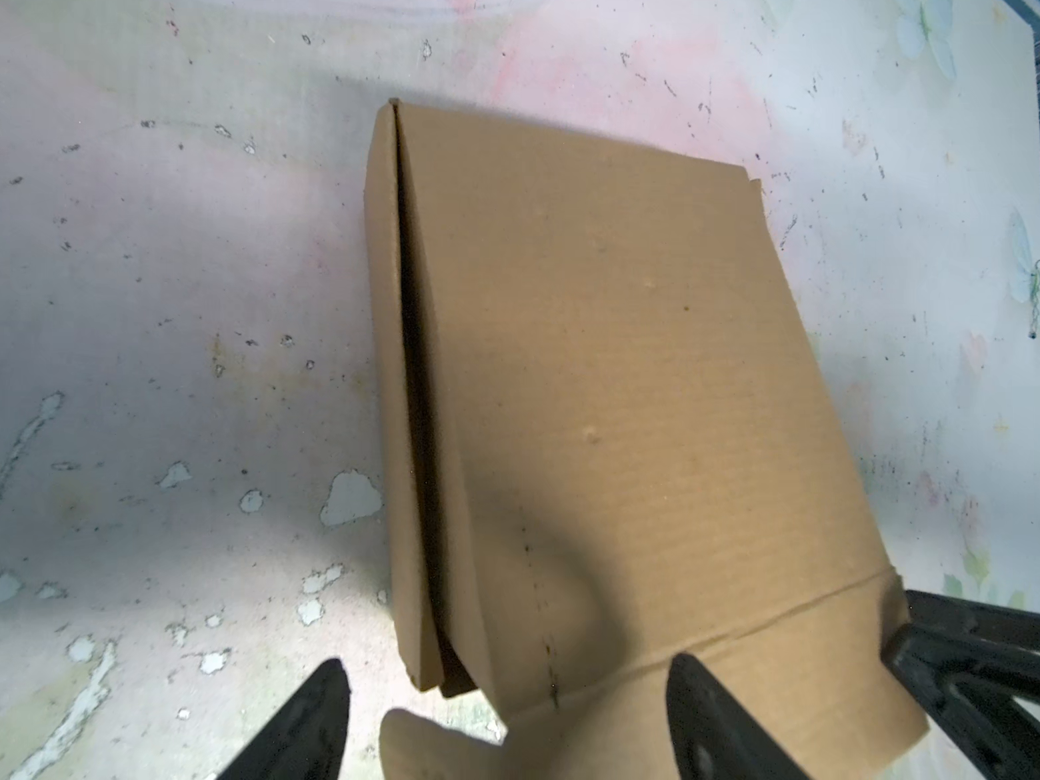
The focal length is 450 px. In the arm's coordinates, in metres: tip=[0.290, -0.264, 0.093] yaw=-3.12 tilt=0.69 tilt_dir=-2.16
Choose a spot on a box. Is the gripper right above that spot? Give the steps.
Box: pixel (626, 501)
Going straight down, the gripper lands at: (496, 673)
Offset right in the image ≈ 0.041 m
Offset up in the image ≈ 0.031 m
Image right, in the arm's axes = (cos(yaw), sin(yaw)) = (cos(-3.12), sin(-3.12)) = (-1.000, -0.022)
Image up, in the arm's axes = (-sin(yaw), cos(yaw)) = (0.022, -1.000)
Move = offset right × image right + offset up × image up = 0.041 × (-1.000, -0.022) + 0.031 × (0.022, -1.000) = (-0.040, -0.032) m
Target = tip + move = (0.290, -0.264) + (-0.040, -0.032) = (0.250, -0.296) m
Distance to move = √((-0.040)² + (-0.032)²) = 0.051 m
Lined up (within 0.02 m)? 0.051 ≥ 0.02, so no
